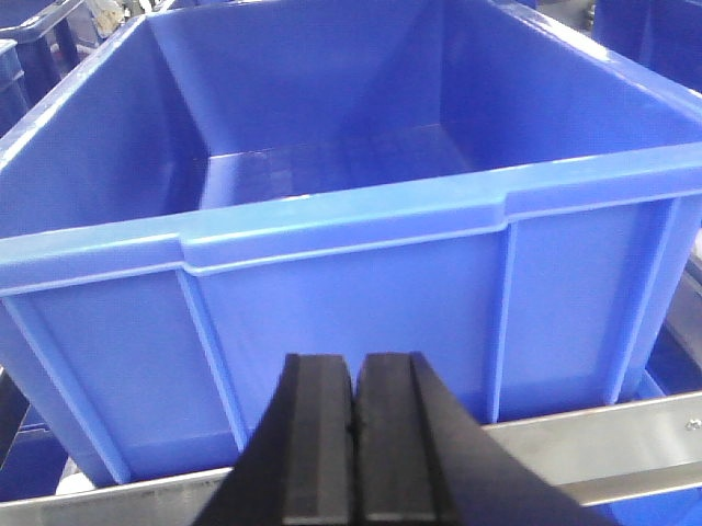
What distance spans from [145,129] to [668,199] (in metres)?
0.429

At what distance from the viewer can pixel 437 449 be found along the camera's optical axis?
7.9 centimetres

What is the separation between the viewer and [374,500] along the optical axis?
0.237 ft

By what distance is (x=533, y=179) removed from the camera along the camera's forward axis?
0.705 ft

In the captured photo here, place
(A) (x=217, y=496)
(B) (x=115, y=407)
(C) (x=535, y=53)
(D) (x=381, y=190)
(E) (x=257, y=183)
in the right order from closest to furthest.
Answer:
(A) (x=217, y=496) → (D) (x=381, y=190) → (B) (x=115, y=407) → (C) (x=535, y=53) → (E) (x=257, y=183)

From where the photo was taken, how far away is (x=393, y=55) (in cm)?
61.0

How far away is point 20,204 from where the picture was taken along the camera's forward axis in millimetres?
281

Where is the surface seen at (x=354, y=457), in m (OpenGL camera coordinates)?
(0.000, -0.032, -0.083)

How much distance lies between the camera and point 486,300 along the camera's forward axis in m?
0.253

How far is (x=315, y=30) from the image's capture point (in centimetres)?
58.9

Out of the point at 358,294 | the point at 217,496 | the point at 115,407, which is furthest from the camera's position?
the point at 115,407

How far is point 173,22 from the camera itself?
57.1 centimetres

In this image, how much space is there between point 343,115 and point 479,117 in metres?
0.182

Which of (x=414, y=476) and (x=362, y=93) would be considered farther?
(x=362, y=93)

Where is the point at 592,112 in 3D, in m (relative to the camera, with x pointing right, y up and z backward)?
(0.142, 0.078, -0.324)

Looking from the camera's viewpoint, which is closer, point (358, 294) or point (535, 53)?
point (358, 294)

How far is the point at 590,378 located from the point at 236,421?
0.189 m

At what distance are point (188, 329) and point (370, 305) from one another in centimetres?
8.0

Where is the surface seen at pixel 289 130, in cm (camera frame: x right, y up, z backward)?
(-7.4, 13.5, -64.7)

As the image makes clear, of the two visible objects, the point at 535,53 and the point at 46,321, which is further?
the point at 535,53

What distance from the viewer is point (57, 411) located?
26.0 cm

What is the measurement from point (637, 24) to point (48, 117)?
55.2cm

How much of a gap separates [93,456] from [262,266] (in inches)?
5.93
